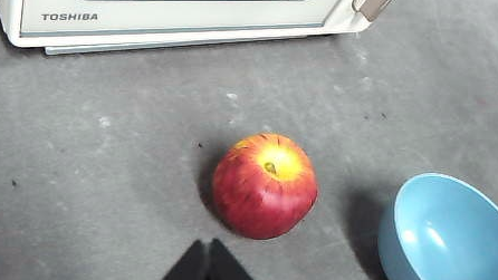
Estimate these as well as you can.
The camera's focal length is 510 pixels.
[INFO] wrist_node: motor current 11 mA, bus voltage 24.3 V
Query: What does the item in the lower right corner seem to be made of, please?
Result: It seems to be made of smooth, shiny plastic.
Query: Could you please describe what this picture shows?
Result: A red and yellow apple sits on a grey surface between a white Toshiba appliance and a light blue bowl, with a dark gripper tip at the bottom edge.
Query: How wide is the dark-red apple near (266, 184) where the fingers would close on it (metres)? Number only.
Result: 0.077
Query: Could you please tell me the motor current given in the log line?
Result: The motor current is 11 mA.
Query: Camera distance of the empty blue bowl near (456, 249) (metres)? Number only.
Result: 0.426
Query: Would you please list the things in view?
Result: Apple, blue bowl, white Toshiba appliance, grey surface, dark gripper tip
